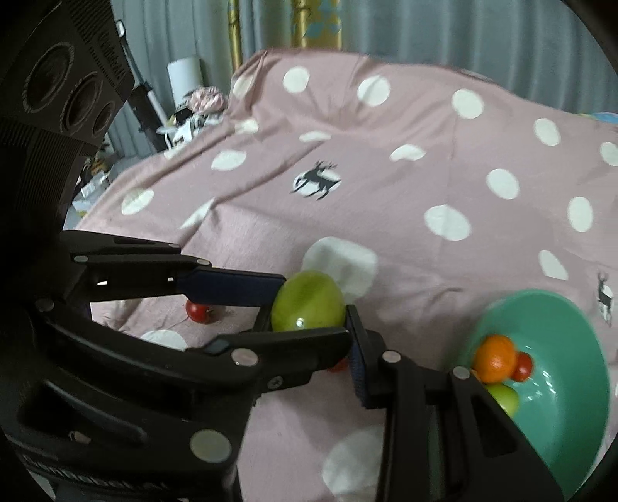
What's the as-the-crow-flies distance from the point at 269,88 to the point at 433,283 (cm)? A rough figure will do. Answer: 57 centimetres
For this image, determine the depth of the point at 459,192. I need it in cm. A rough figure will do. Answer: 32 centimetres
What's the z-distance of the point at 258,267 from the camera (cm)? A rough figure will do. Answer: 24 centimetres
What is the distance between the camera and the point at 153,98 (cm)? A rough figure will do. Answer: 87 centimetres
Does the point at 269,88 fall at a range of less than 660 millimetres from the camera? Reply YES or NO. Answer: YES
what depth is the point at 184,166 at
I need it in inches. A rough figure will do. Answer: 16 inches
